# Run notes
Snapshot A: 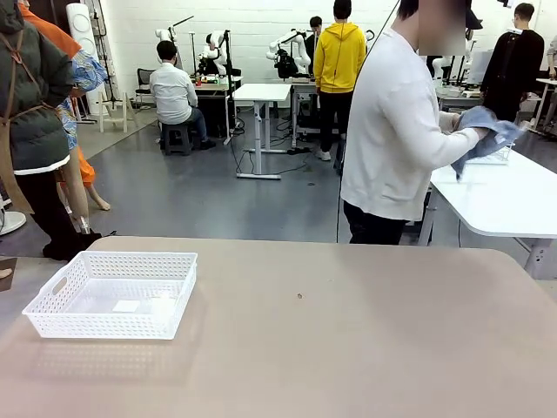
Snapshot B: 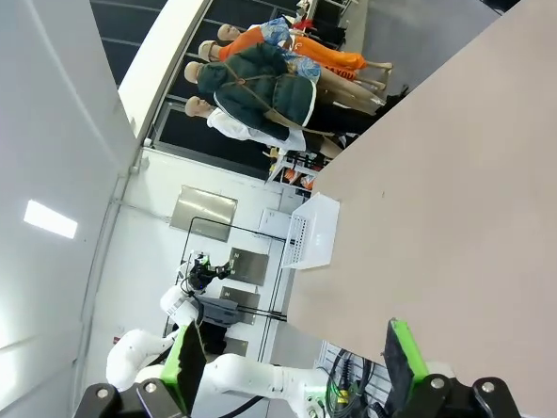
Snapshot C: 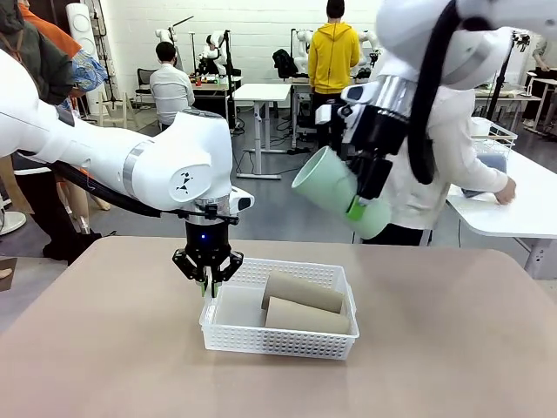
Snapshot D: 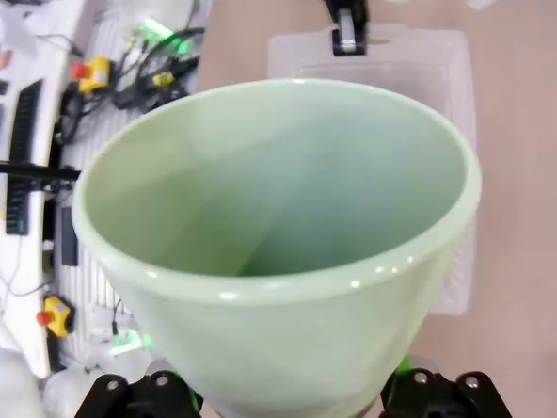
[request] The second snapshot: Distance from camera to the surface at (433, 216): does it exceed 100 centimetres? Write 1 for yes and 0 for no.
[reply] 0
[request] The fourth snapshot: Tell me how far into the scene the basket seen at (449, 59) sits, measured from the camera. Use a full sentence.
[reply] The camera's distance to the basket seen at (449, 59) comes out to 32 centimetres.
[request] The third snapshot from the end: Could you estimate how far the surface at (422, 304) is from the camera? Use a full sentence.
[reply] From the lens, the surface at (422, 304) is about 51 centimetres away.
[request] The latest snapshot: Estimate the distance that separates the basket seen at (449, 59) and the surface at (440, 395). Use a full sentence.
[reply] The estimated distance from the surface at (440, 395) to the basket seen at (449, 59) is 35 centimetres.
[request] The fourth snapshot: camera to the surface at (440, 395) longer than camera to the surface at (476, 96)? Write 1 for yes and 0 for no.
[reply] 0
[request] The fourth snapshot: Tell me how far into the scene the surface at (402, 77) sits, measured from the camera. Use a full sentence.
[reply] The camera depth at the surface at (402, 77) is 39 centimetres.
